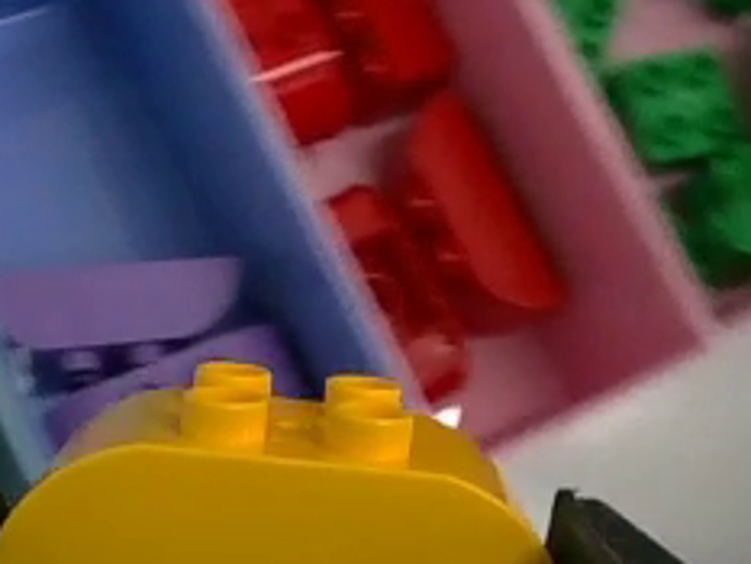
Q1. Which direction should a lid resting on the green brick at (672, 98) be shifted in the image to cover the red plastic brick at (465, 211) instead, left or right? Answer in JSON.
A1. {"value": "left"}

Q2. Which word wrongly describes where the red plastic brick at (465, 211) is relative to the green brick at (672, 98), left or right? Answer in JSON.
A2. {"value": "right"}

